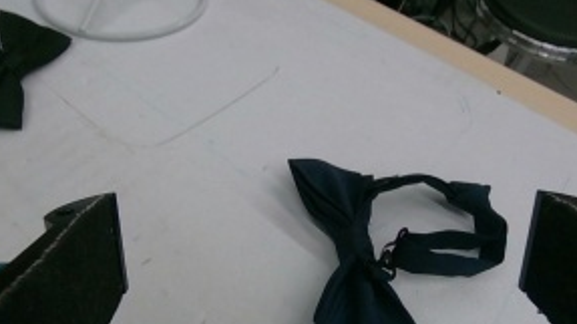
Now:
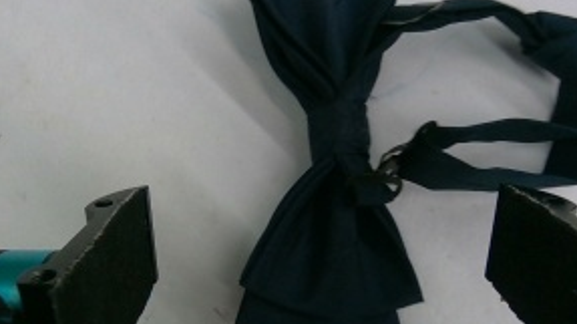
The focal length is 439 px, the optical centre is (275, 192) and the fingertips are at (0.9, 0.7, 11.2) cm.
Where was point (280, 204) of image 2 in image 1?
[327, 285]
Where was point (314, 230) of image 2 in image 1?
[349, 297]
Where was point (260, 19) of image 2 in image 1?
[302, 189]
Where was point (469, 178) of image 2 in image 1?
[436, 263]
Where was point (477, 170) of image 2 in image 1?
[436, 257]
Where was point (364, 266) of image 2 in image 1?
[382, 317]
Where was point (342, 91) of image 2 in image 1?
[354, 221]
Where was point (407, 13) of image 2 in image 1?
[380, 181]
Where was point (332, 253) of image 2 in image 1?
[362, 307]
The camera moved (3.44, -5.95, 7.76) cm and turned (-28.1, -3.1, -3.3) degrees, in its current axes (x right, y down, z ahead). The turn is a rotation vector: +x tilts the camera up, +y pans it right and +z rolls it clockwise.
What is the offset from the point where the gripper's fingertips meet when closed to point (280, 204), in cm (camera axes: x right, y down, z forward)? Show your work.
Match in image 1: (327, 285)
Lens distortion: small
Corrected for the turn = (327, 285) rotated by (28.1, 3.1, 3.3) degrees = (354, 69)
Parallax in y = 69 - 204 = -135 px
Pixels from centre = 69 - 192 = -123 px
Depth = (focal length * move down - pixels from centre * move ahead) / parallax = (439 * (-5.95) - (-123) * 7.76) / (-135) = (-2612.05 - (-954.48)) / (-135) = -1657.57 / (-135) = 12.3 cm
Right of the camera = (x - centre x) * depth / focal length = (280 - 275) * 12.3 / 439 = 0.1 cm
Down from the camera = (y - centre y) * depth / focal length = (204 - 192) * 12.3 / 439 = 0.3 cm
Offset = (right, down, depth) - fingertips = (0.1, 0.3, 12.3) - (0.9, 0.7, 11.2) = (-0.8, -0.4, 1.1) cm
Would the fingertips close on that exact spot? maybe
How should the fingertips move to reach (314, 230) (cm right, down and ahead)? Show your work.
Match in image 1: (349, 297)
Lens distortion: small
Corrected for the turn = (349, 297) rotated by (28.1, 3.1, 3.3) degrees = (374, 82)
Parallax in y = 82 - 230 = -148 px
Pixels from centre = 82 - 192 = -110 px
Depth = (focal length * move down - pixels from centre * move ahead) / parallax = (439 * (-5.95) - (-110) * 7.76) / (-148) = (-2612.05 - (-853.6)) / (-148) = -1758.45 / (-148) = 11.9 cm
Right of the camera = (x - centre x) * depth / focal length = (314 - 275) * 11.9 / 439 = 1.1 cm
Down from the camera = (y - centre y) * depth / focal length = (230 - 192) * 11.9 / 439 = 1.0 cm
Offset = (right, down, depth) - fingertips = (1.1, 1.0, 11.9) - (0.9, 0.7, 11.2) = (0.2, 0.3, 0.7) cm
Would the fingertips close on that exact spot? maybe
